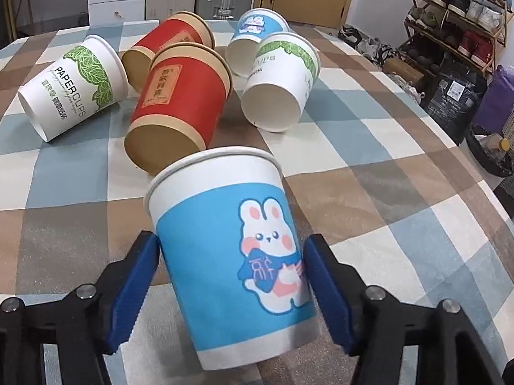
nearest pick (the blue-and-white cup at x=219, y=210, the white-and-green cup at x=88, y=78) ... blue-and-white cup
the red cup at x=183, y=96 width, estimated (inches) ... 2.4
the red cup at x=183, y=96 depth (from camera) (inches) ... 7.4
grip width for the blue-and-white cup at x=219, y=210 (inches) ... 2.2
